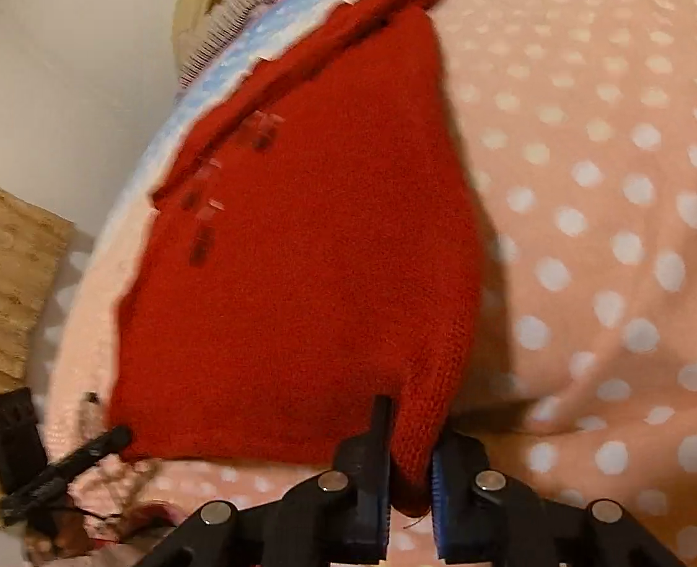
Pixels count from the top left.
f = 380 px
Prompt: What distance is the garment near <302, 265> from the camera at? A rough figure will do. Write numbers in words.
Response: One hundred sixty-seven millimetres

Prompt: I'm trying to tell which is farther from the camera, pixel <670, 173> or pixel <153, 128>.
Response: Pixel <153, 128>

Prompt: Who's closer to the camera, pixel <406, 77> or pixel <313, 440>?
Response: Pixel <313, 440>

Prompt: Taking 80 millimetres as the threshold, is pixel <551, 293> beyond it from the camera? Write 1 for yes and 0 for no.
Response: 1

